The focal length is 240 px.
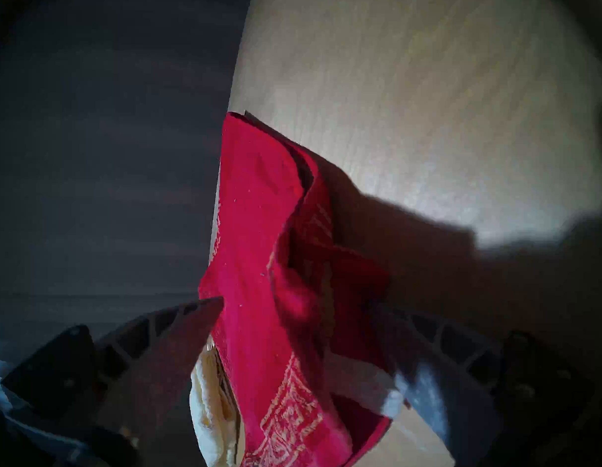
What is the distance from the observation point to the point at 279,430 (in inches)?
7.02

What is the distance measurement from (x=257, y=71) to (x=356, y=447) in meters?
0.354

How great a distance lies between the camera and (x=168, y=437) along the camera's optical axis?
65.22 inches

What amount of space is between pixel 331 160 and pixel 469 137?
8.2 cm

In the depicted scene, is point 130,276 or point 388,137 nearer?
point 388,137

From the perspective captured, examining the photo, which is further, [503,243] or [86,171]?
[86,171]

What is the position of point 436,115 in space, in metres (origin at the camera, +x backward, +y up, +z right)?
(-0.089, 0.047, 0.054)

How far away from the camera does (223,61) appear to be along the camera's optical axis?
29.85 inches

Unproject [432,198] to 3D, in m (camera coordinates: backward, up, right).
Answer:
(-0.092, 0.014, 0.052)

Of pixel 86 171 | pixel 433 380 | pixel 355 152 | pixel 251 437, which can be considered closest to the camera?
pixel 433 380

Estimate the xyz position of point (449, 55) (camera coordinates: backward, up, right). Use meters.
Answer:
(-0.081, 0.071, 0.059)

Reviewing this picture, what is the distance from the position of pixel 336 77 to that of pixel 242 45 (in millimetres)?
300

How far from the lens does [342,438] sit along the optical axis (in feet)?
0.371

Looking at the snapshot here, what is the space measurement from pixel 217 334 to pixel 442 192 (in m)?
0.358

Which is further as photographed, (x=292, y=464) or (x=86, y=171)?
(x=86, y=171)

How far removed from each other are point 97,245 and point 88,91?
583mm

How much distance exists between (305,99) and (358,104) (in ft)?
0.208

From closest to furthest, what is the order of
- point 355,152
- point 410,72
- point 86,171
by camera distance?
1. point 410,72
2. point 355,152
3. point 86,171

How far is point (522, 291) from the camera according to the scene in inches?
2.51

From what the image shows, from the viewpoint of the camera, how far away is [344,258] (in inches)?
4.56

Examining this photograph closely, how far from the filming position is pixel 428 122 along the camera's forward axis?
0.092 m

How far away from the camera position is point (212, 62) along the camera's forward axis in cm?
74.6

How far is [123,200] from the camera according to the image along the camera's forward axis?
0.840 meters
